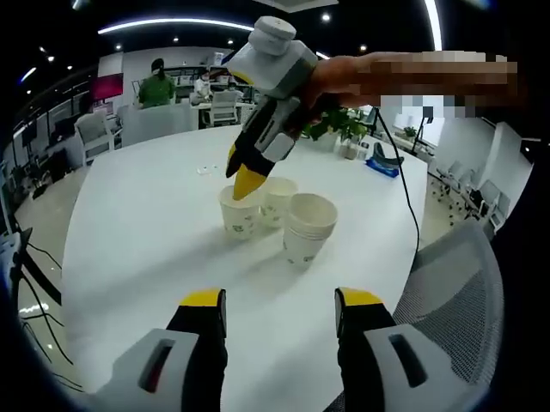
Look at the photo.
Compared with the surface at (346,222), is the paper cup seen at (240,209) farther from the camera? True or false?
False.
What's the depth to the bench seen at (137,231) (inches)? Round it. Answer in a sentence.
In this image, the depth of the bench seen at (137,231) is roughly 12 in.
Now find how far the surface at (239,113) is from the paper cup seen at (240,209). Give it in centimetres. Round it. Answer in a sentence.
The distance separating the paper cup seen at (240,209) and the surface at (239,113) is roughly 323 cm.
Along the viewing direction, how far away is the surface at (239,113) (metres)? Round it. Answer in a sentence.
Seen from the camera, the surface at (239,113) lies at a depth of 2.94 m.
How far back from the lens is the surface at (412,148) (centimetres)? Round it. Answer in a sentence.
The surface at (412,148) sits 254 cm from the camera.
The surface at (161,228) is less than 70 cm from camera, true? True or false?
True.
